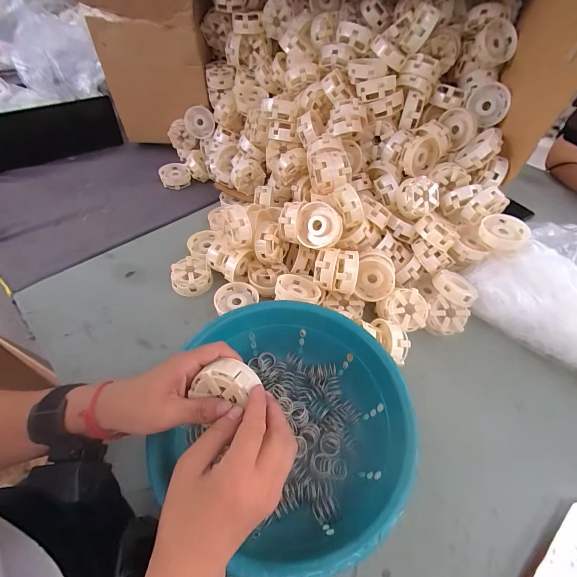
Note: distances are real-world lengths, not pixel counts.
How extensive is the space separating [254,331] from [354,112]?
40.9 cm

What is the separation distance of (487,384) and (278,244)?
0.370 m

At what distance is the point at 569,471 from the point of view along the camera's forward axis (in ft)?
1.223

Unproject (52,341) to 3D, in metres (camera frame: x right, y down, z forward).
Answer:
(-0.342, 0.077, 0.454)

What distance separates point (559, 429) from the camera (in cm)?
40.5

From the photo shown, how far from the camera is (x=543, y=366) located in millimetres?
461

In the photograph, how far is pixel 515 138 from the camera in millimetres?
509

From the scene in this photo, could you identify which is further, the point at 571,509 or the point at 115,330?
the point at 115,330

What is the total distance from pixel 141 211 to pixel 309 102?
40.2 centimetres

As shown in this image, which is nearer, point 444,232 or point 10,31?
point 444,232

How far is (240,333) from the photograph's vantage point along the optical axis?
1.336ft

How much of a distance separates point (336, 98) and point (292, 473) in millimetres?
578

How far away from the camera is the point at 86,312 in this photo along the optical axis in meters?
0.483

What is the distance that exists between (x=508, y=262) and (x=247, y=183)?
0.475 m

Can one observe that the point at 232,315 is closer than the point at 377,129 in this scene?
Yes

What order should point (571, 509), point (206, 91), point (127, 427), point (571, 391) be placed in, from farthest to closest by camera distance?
point (206, 91)
point (571, 391)
point (571, 509)
point (127, 427)

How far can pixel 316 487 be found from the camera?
328mm

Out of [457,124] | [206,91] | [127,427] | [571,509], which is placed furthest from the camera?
[206,91]

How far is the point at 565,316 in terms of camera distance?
1.395 ft

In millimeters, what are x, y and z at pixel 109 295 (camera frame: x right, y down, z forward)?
(-290, 11, 507)

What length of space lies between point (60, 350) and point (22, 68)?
777 mm

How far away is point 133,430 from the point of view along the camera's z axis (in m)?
0.257

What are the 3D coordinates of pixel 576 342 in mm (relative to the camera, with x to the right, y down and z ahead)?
(390, 73, 425)
